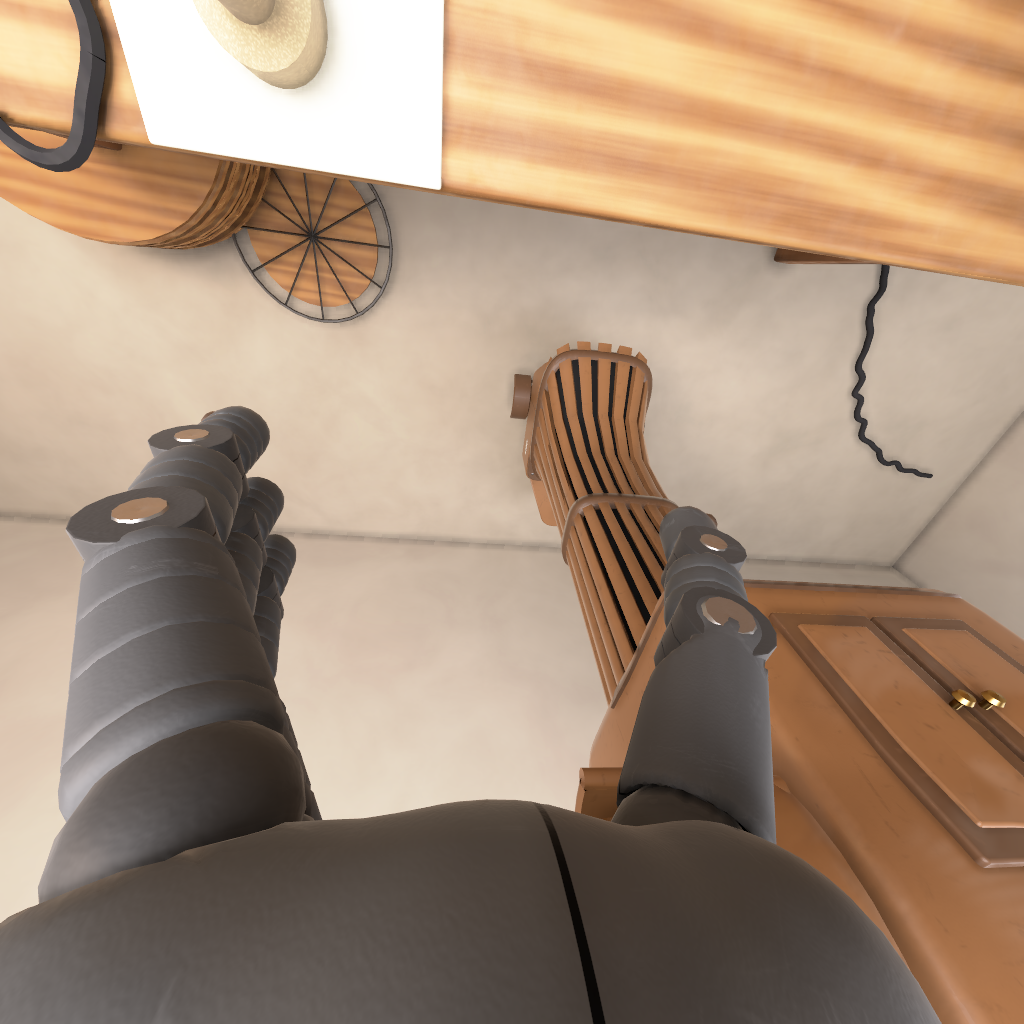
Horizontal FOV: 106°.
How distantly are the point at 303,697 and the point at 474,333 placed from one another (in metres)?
1.221

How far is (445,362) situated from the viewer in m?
1.327

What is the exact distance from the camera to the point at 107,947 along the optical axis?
0.023 metres

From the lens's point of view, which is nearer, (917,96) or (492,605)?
(917,96)

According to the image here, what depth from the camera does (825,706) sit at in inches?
10.27

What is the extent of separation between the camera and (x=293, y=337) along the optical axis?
125.8cm

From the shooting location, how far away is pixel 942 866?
18.7 cm

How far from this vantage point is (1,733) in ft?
3.009

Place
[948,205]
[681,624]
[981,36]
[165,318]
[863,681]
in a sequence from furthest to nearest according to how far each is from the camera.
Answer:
[165,318] → [948,205] → [981,36] → [863,681] → [681,624]

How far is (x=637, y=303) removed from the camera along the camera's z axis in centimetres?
126.4

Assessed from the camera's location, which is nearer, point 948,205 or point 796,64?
point 796,64

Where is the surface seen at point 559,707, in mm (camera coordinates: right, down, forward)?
(140, 578, 1137)

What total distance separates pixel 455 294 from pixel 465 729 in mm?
1295

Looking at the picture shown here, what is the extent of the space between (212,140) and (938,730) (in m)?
0.918

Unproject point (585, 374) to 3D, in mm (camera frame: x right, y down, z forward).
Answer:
(206, -385, 1077)

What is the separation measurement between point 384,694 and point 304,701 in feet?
0.693

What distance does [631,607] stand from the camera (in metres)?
0.582

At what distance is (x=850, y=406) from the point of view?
1505 mm

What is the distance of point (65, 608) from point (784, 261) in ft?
8.178

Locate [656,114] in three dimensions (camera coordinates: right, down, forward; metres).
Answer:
(0.187, -0.515, 0.499)

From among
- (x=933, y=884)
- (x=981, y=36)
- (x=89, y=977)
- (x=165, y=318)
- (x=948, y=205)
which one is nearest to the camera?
(x=89, y=977)

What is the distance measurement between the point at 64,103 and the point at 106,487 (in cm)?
152.6

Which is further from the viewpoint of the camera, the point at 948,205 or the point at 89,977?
the point at 948,205
